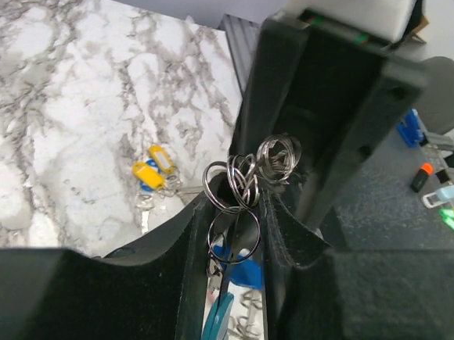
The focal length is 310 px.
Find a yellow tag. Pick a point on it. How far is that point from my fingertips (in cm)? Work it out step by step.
Where the fingertips would meet: at (236, 195), depth ≈ 14.9 cm
Yellow tag: at (142, 170), depth ≈ 40.1 cm
Ahead = object depth - fingertip depth = 40.1 - 14.9 = 25.2 cm
Right of the fingertips ≈ -13.7 cm
Down from the fingertips ≈ -0.1 cm
Straight-line distance = √(ahead² + right² + down²) = √(25.2² + (-13.7)² + (-0.1)²) = 28.7 cm
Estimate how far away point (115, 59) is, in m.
0.49
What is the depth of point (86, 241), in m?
0.33
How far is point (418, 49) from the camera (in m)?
2.41
